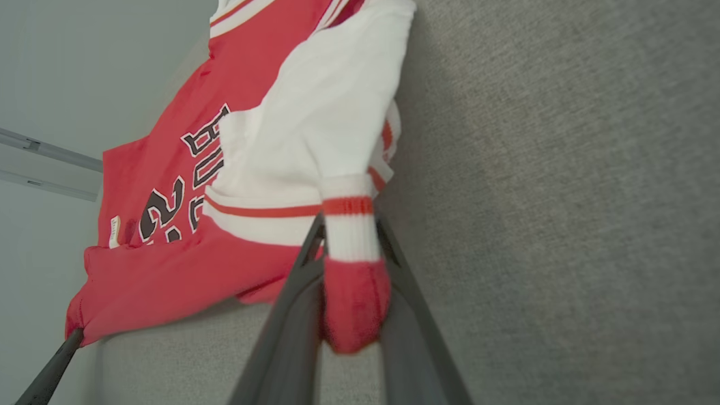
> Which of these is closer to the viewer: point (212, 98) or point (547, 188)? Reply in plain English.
Pretty sure it's point (547, 188).
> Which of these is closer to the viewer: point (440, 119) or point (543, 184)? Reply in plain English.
Pretty sure it's point (543, 184).
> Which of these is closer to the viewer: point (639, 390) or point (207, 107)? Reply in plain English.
Pretty sure it's point (639, 390).
